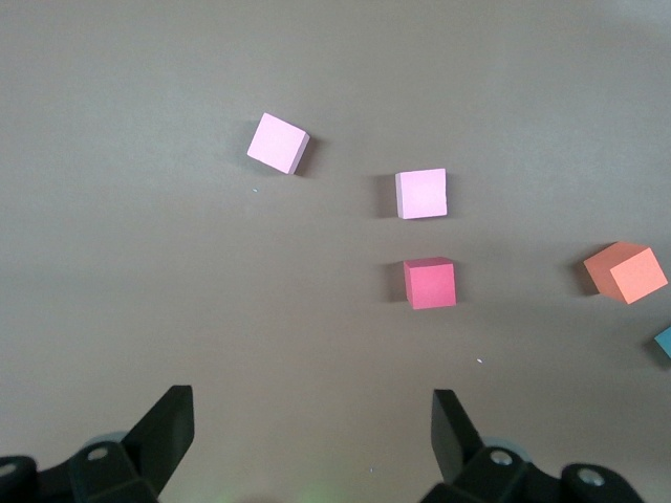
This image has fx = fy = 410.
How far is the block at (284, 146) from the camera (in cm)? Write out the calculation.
Actual size ≈ 6.6 cm
Edge pixels: (255, 133), (301, 155)
Size in the image = √((301 − 255)² + (155 − 133)²) = 51 px
Distance = focal length × actual size ÷ size in the image = 410 × 6.6 ÷ 51 = 53.1 cm
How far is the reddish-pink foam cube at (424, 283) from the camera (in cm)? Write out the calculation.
Actual size ≈ 6.6 cm
Edge pixels: (406, 285), (454, 280)
Size in the image = √((454 − 406)² + (285 − 280)²) = 48 px
Distance = focal length × actual size ÷ size in the image = 410 × 6.6 ÷ 48 = 56.4 cm
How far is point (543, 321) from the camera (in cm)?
62.9
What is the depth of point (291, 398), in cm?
66.0
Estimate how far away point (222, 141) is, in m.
0.593
